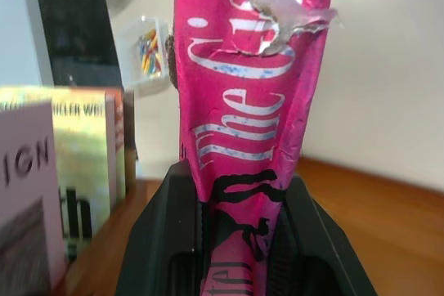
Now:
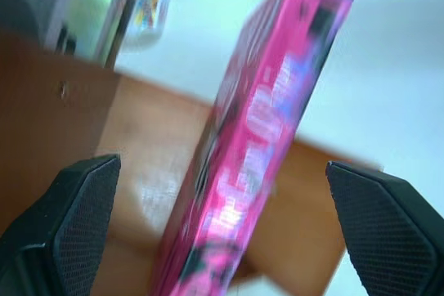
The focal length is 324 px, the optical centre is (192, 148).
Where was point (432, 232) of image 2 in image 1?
on the gripper
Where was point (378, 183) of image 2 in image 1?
on the gripper
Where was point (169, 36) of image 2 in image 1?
hidden
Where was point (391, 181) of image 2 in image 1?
on the gripper
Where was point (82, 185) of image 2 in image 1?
on the gripper
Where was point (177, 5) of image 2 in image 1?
hidden
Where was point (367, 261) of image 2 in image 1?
on the gripper
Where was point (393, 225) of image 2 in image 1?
on the gripper
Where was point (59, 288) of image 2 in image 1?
on the gripper
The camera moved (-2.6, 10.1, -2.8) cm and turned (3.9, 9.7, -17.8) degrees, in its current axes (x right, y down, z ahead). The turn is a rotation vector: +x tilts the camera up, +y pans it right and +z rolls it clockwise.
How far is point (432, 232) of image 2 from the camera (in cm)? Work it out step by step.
Same point in image 1: it moves with the camera, so can't triangulate
Depth ≈ 6.5 cm
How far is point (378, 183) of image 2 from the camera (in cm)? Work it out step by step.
Same point in image 1: it moves with the camera, so can't triangulate
Depth ≈ 8.1 cm
